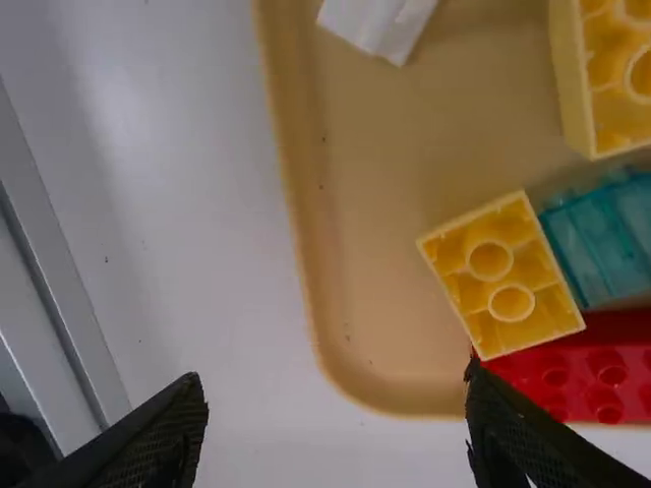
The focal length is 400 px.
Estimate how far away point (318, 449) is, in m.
0.20
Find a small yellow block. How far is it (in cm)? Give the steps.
Position in the image: (500, 275)
Edge pixels: (452, 305), (555, 257)
Apparent size = √((555 - 452)² + (305 - 257)²) = 114 px
Actual size ≈ 3.2 cm
Depth = focal length · actual size / apparent size = 400 · 3.2 / 114 = 11.2 cm
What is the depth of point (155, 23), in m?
0.13
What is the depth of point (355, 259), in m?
0.15
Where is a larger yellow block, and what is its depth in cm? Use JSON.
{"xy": [610, 76], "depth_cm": 9.2}
